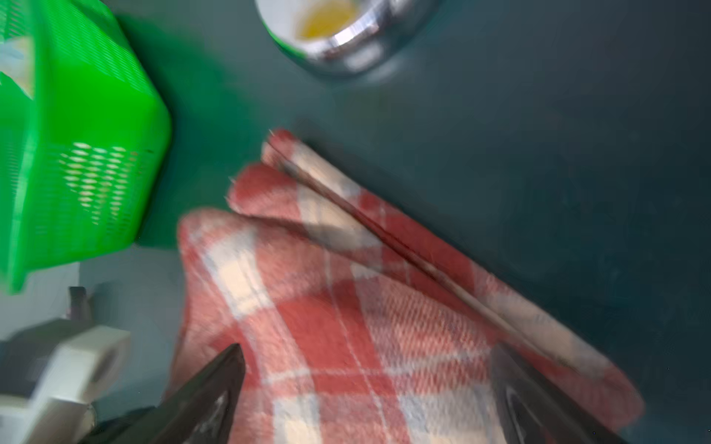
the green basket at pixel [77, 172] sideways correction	262 mm to the left
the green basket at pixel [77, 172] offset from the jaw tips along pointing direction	159 mm
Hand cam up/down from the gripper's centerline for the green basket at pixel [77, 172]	up
